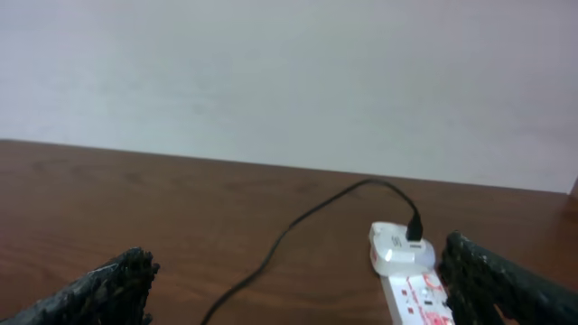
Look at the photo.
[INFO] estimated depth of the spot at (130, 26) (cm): 55
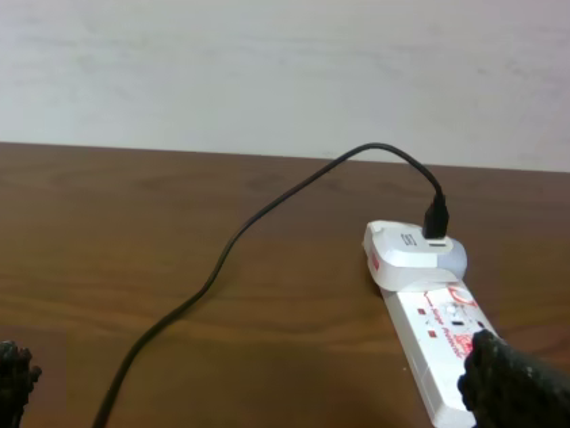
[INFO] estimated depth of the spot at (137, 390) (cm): 27
